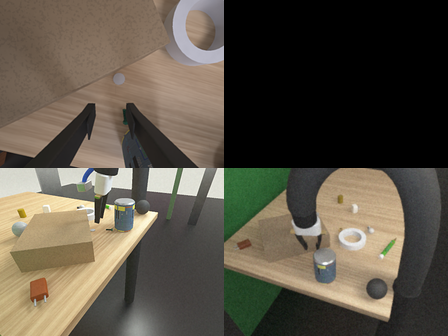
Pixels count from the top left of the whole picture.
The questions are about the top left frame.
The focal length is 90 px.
Quick check: fingertips to the bolt, along the approach axis, how far? 3.8 cm.
Find the offset of the coin from the fingertip point, expressed in the gripper frame. Right: 1.5 cm / up: 2.3 cm / forward: 5.8 cm.
Which way is the bolt from the fingertips, left or right, and how far? Right: 2.4 cm.
Where does the roll of tape sit laterally compared with the fingertips? Right: 10.4 cm.
Distance the end effector must still advance to come level with the roll of tape? 5.1 cm.
